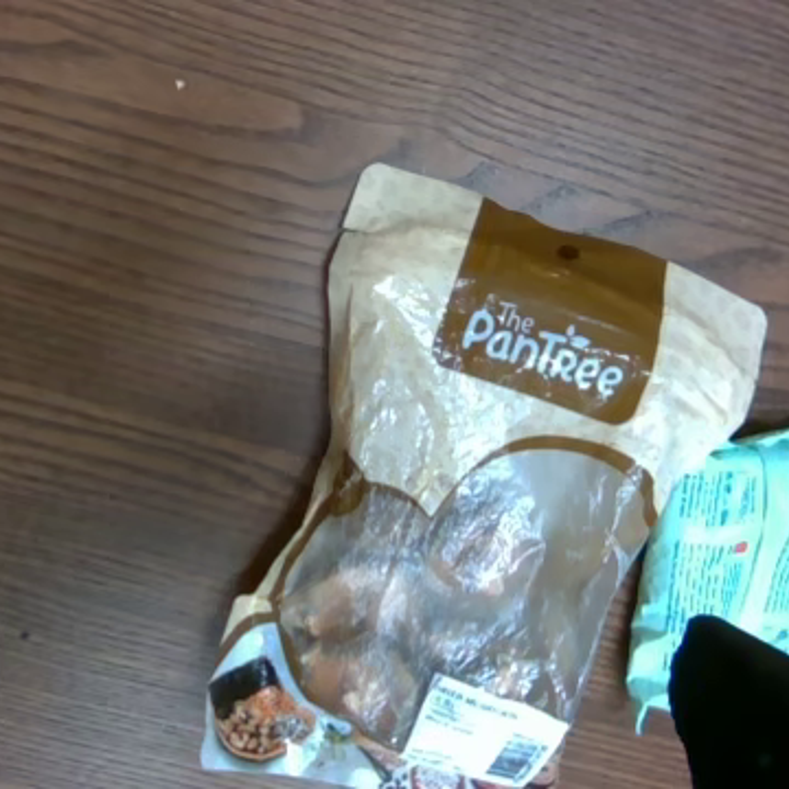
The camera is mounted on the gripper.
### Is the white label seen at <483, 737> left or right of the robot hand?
right

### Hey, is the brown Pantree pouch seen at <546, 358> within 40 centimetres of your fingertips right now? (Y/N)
Y

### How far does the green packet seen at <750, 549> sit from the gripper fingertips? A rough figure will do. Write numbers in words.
twenty-three centimetres

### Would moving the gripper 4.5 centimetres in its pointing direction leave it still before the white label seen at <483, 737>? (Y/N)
Y

